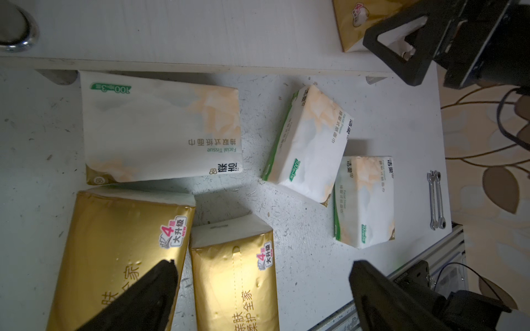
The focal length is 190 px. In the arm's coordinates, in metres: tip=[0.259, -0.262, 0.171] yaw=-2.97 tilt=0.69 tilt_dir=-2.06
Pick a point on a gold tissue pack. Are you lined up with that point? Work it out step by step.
Gold tissue pack: at (230, 246)
Where the gripper would land if lowered straight down: (208, 214)
Error right in the picture ≈ 0.009 m
Error up in the picture ≈ -0.018 m
Picture right, in the arm's axes = (cos(yaw), sin(yaw)) = (cos(-2.97), sin(-2.97)) = (-0.985, -0.171)
Picture up, in the arm's axes = (-sin(yaw), cos(yaw)) = (0.171, -0.985)
Move = error right × picture right + error up × picture up = 0.009 × (-0.985, -0.171) + (-0.018) × (0.171, -0.985) = (-0.012, 0.016) m
Goal = tip + move = (0.259, -0.262) + (-0.012, 0.016) = (0.247, -0.246) m
Distance to move = √((-0.012)² + 0.016²) = 0.02000 m
Lined up (within 0.02 m)? 0.02000 ≥ 0.02, so no
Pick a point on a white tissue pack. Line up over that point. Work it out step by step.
White tissue pack: at (310, 145)
Where the gripper would land if lowered straight down: (208, 214)
Error right in the picture ≈ 0.113 m
Error up in the picture ≈ 0.081 m
Picture right, in the arm's axes = (cos(yaw), sin(yaw)) = (cos(-2.97), sin(-2.97)) = (-0.985, -0.171)
Picture up, in the arm's axes = (-sin(yaw), cos(yaw)) = (0.171, -0.985)
Move = error right × picture right + error up × picture up = 0.113 × (-0.985, -0.171) + 0.081 × (0.171, -0.985) = (-0.097, -0.099) m
Goal = tip + move = (0.259, -0.262) + (-0.097, -0.099) = (0.162, -0.361) m
Distance to move = √((-0.097)² + (-0.099)²) = 0.139 m
Lined up already (within 0.02 m)? 0.139 ≥ 0.02, so no
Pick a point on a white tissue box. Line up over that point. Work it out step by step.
White tissue box: at (163, 129)
Where the gripper would land if lowered straight down: (208, 214)
Error right in the picture ≈ -0.051 m
Error up in the picture ≈ 0.085 m
Picture right, in the arm's axes = (cos(yaw), sin(yaw)) = (cos(-2.97), sin(-2.97)) = (-0.985, -0.171)
Picture up, in the arm's axes = (-sin(yaw), cos(yaw)) = (0.171, -0.985)
Move = error right × picture right + error up × picture up = -0.051 × (-0.985, -0.171) + 0.085 × (0.171, -0.985) = (0.065, -0.075) m
Goal = tip + move = (0.259, -0.262) + (0.065, -0.075) = (0.324, -0.337) m
Distance to move = √(0.065² + (-0.075)²) = 0.099 m
Lined up already (within 0.02 m)? 0.099 ≥ 0.02, so no
